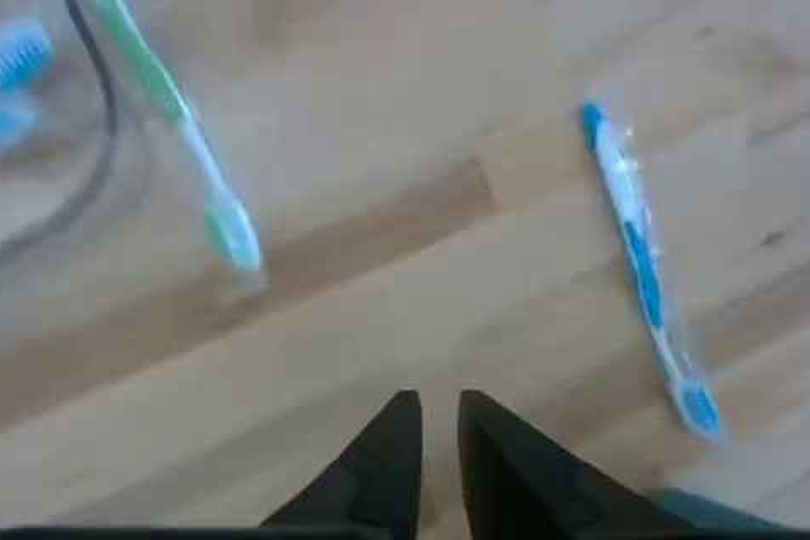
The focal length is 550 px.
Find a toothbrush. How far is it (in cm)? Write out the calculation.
Location: (689, 388)
Edge pixels: (594, 104), (706, 438)
Size in the image = √((706 − 594)² + (438 − 104)²) = 352 px
True size ≈ 19.5 cm
Depth = focal length × true size / size in the image = 550 × 19.5 / 352 = 30.5 cm
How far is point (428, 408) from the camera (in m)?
0.270
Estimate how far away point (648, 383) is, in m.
0.297
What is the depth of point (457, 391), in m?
0.272
